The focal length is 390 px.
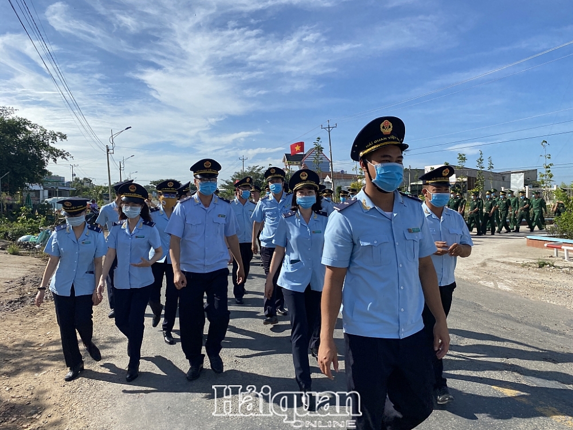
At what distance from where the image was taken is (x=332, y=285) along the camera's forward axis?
227cm

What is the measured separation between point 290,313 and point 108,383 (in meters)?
2.02

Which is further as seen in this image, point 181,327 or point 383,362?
point 181,327

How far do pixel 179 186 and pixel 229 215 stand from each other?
101 inches

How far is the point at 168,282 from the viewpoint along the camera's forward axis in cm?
554

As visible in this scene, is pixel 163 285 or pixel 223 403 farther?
pixel 163 285

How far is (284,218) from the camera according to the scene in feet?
13.9

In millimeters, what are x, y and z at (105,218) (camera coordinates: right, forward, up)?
(-3153, 6727, -55)

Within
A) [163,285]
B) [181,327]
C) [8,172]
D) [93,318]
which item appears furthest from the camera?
[8,172]

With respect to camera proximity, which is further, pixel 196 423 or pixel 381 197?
pixel 196 423

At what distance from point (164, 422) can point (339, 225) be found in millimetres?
2297

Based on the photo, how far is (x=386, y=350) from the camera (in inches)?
85.8

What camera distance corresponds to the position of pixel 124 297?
14.0 feet

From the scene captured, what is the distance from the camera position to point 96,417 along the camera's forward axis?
3299 millimetres

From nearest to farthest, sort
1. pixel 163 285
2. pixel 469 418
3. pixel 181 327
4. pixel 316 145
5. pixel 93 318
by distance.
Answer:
1. pixel 469 418
2. pixel 181 327
3. pixel 93 318
4. pixel 163 285
5. pixel 316 145

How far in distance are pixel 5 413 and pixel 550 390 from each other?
488 centimetres

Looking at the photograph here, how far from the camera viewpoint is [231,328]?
18.3 ft

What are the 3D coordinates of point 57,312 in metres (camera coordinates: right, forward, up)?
(-2.45, 4.14, -1.04)

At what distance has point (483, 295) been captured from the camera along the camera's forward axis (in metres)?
7.20

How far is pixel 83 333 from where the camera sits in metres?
4.25

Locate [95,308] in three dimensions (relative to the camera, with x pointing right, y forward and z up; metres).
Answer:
(-3.35, 6.78, -1.64)

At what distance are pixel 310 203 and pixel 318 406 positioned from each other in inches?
78.1

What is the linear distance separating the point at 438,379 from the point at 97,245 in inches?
148
